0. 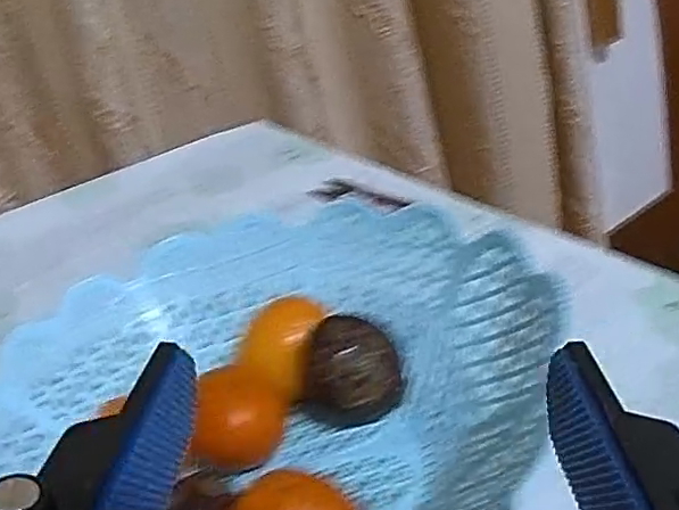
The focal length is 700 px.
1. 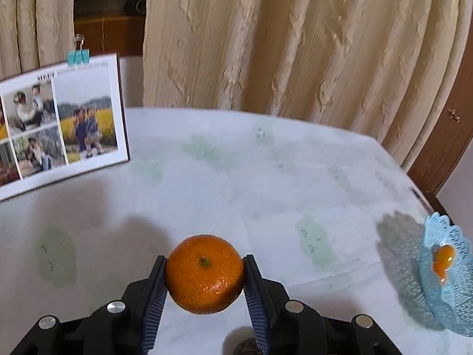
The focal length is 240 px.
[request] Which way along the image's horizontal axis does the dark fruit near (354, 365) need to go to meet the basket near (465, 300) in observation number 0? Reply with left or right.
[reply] right
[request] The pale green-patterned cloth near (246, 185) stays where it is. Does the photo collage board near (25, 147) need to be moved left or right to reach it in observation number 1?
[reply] right
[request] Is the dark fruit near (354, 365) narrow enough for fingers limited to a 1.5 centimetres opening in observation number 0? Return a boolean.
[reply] False
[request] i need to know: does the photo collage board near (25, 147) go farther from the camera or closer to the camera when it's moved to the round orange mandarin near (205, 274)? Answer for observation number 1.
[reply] closer
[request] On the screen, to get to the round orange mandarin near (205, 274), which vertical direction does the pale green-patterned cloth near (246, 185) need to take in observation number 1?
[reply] down
